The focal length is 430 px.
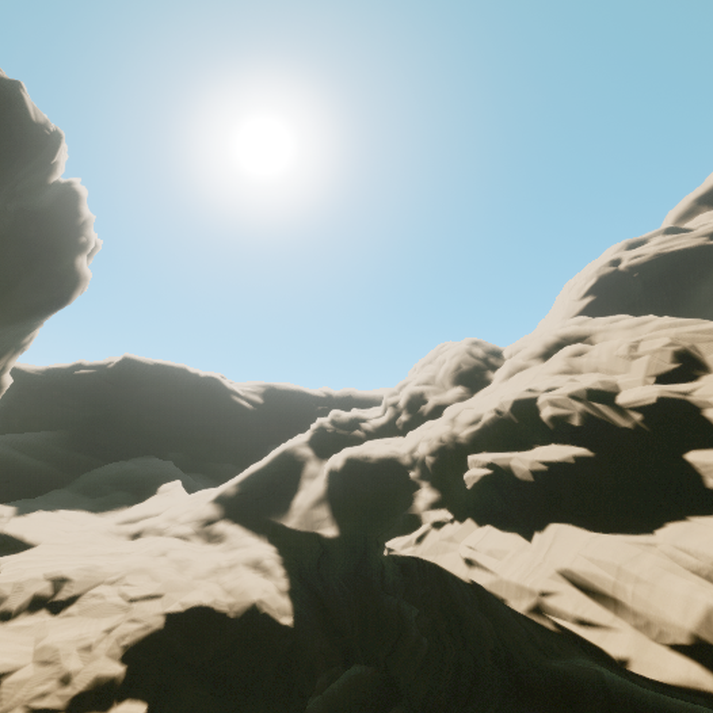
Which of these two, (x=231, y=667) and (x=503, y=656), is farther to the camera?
(x=231, y=667)

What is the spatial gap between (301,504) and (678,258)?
197ft

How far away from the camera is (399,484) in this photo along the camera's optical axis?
25030 millimetres

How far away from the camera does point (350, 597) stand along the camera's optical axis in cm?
2270

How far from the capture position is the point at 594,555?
1226 cm

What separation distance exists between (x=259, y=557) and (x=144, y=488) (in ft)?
49.0

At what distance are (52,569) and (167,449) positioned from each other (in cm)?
2794

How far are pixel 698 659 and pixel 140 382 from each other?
47.5 meters

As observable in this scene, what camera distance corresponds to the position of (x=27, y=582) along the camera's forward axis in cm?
1759

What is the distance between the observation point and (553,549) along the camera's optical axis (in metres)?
13.7

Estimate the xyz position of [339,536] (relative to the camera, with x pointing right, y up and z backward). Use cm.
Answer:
(-99, -997, -2350)

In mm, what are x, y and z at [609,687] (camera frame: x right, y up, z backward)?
(8396, -11108, -14529)

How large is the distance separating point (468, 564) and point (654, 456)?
740cm

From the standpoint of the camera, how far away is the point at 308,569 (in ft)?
80.9

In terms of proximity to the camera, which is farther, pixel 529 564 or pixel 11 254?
pixel 11 254

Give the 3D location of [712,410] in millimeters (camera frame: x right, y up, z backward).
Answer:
(12047, -1881, -15391)

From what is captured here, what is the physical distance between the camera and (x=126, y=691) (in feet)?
49.5

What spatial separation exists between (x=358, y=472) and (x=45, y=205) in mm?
22193

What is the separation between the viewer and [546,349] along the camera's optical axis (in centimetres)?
2652

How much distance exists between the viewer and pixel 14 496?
1297 inches

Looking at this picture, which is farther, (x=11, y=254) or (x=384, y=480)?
(x=384, y=480)

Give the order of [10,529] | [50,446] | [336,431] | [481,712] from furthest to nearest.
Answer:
[50,446], [336,431], [10,529], [481,712]

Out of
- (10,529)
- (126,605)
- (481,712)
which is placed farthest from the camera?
(10,529)
